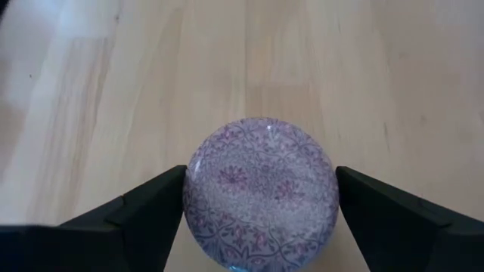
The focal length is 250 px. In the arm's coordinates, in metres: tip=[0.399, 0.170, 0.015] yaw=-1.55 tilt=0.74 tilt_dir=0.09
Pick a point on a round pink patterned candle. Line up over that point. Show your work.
Round pink patterned candle: pixel (261, 189)
Where the gripper would land: (264, 175)
Gap right in the picture ≈ -0.002 m
Gap up in the picture ≈ -0.008 m
Picture right, in the arm's axes = (cos(yaw), sin(yaw)) = (cos(-1.55), sin(-1.55)) = (0.021, -1.000)
Picture up, in the arm's axes = (-sin(yaw), cos(yaw)) = (1.000, 0.021)
Move = gap right × picture right + gap up × picture up = -0.002 × (0.021, -1.000) + (-0.008) × (1.000, 0.021) = (-0.008, 0.002) m
Target = tip + move = (0.399, 0.170) + (-0.008, 0.002) = (0.391, 0.172) m
Distance to move = √((-0.008)² + 0.002²) = 0.008 m
Lined up before moving (within 0.02 m)? 0.008 < 0.02, so yes
